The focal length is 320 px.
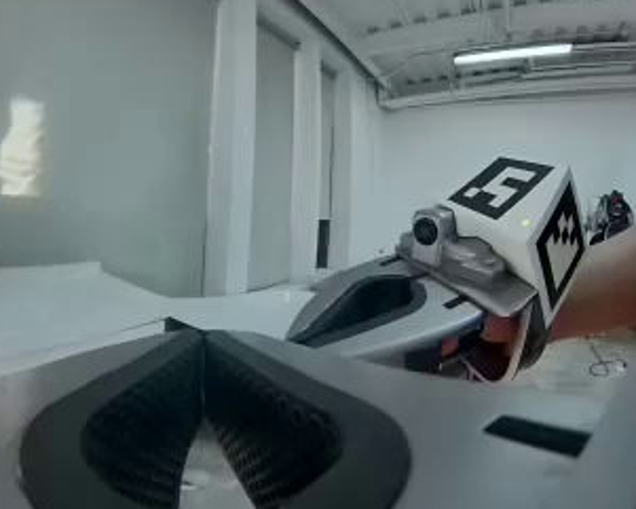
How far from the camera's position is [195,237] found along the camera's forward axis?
68.68 inches

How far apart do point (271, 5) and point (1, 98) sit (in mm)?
1959

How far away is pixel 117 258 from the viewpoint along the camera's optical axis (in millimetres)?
1298

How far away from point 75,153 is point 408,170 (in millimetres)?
3666

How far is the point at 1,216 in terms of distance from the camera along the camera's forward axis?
0.79 meters

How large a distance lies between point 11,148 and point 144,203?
0.69m

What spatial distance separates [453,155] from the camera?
3.76m

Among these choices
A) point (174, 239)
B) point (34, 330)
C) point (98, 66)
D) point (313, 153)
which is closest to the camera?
point (34, 330)

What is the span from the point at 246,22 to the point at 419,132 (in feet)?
9.02

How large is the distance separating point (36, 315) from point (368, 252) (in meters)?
3.43

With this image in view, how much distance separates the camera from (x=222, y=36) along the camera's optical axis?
1662 millimetres

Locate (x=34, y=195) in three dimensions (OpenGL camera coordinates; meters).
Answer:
(-1.071, 0.181, -0.890)

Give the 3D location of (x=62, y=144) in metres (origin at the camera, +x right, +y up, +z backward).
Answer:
(-1.016, 0.417, -0.951)

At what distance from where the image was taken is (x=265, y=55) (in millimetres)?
2119

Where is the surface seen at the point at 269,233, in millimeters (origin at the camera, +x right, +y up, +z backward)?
(-352, 152, -2399)

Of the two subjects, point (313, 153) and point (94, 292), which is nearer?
point (94, 292)

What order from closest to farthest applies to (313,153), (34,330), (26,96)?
(34,330)
(26,96)
(313,153)

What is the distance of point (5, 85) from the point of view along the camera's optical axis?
0.68 meters

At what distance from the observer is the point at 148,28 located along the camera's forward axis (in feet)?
3.96

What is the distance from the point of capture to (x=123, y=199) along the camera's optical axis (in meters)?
1.27

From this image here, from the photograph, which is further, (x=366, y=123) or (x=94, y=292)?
(x=366, y=123)

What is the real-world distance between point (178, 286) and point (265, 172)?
1055 mm

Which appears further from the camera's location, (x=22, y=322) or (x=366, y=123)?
(x=366, y=123)
